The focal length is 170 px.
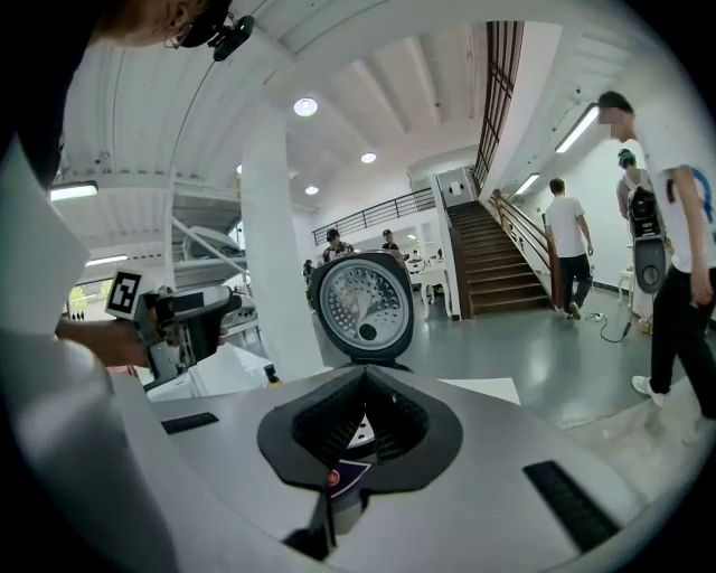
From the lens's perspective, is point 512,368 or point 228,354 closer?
point 512,368

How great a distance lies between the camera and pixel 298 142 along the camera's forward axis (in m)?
4.646

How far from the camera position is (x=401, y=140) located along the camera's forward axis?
5.660m

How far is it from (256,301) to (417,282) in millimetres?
5195

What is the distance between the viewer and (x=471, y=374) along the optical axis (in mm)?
1150

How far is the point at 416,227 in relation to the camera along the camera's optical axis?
236.12 inches

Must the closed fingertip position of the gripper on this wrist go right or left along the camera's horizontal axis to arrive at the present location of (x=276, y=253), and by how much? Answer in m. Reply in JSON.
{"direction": "left", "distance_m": 0.522}

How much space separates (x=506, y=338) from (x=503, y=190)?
4074mm

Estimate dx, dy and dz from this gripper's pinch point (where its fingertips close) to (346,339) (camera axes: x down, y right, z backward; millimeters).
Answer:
(93, -50, -338)

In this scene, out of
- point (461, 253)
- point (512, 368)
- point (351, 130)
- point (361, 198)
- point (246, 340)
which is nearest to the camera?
point (512, 368)

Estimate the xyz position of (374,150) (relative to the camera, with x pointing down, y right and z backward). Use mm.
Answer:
(-5878, 294, -6182)

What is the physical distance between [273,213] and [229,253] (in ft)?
1.331

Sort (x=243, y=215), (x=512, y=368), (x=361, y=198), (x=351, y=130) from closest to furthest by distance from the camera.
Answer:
(x=243, y=215)
(x=512, y=368)
(x=351, y=130)
(x=361, y=198)

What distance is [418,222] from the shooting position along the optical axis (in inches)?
233.24

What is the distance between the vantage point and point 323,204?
25.067 ft

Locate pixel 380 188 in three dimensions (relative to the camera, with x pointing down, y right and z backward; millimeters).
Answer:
(-4092, 568, -6518)

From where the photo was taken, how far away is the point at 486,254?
117.54 inches

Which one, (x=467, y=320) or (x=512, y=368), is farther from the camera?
(x=467, y=320)

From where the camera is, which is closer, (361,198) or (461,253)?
(461,253)

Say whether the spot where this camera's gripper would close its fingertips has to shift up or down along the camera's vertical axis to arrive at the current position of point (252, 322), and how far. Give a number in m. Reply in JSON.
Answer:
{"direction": "down", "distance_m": 0.189}

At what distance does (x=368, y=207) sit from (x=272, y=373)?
738.8cm

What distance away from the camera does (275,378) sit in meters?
0.451

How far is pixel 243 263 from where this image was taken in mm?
950

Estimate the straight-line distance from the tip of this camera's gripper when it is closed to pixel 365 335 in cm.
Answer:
32.5

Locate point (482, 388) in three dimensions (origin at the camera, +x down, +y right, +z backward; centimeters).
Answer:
(32.9, 36.7, -42.7)

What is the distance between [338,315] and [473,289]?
2818 mm

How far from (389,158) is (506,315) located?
7127mm
